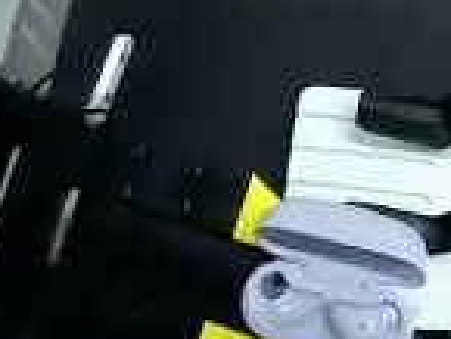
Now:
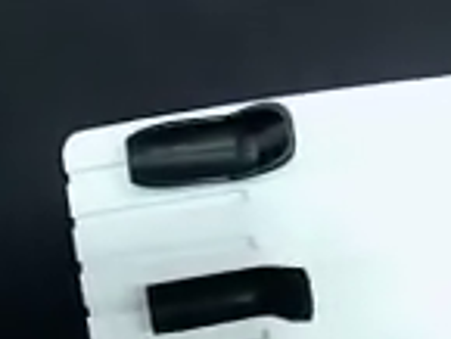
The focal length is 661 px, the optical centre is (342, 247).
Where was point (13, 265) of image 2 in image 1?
[226, 171]
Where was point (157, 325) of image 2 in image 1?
hidden
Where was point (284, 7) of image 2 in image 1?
out of view
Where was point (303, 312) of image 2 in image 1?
out of view
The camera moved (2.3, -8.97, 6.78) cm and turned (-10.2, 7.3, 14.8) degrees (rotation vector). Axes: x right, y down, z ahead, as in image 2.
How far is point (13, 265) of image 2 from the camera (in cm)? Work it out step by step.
Same point in image 1: (226, 171)
Lens distortion: too large to triangulate
Depth ~ 27.4 cm
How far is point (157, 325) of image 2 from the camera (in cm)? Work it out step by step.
Same point in image 1: hidden, so can't triangulate
Depth ~ 25.0 cm
